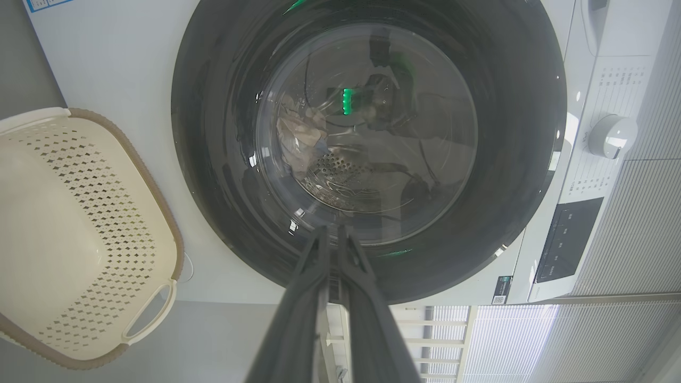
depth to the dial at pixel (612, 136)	0.322 metres
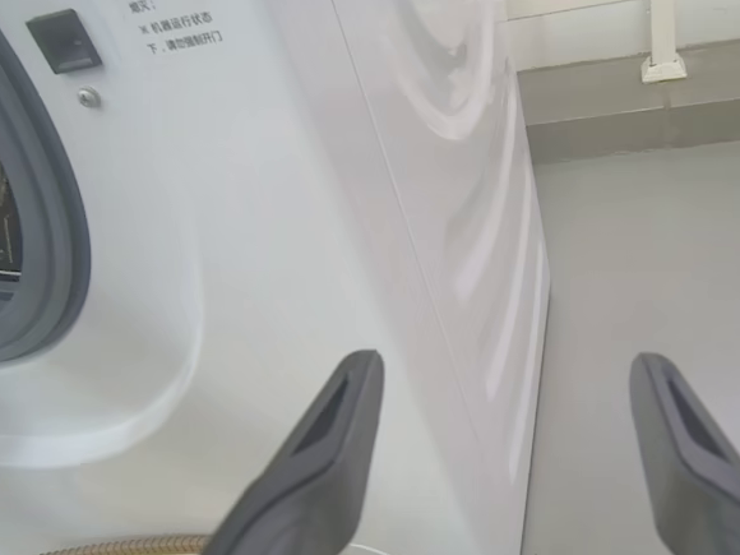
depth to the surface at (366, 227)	0.283 metres
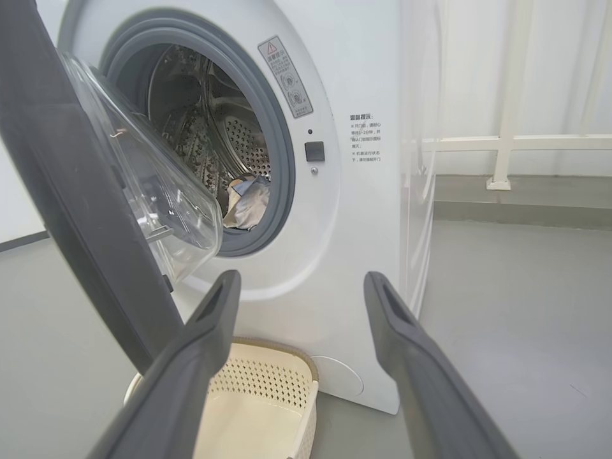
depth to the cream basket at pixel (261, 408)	0.585 metres
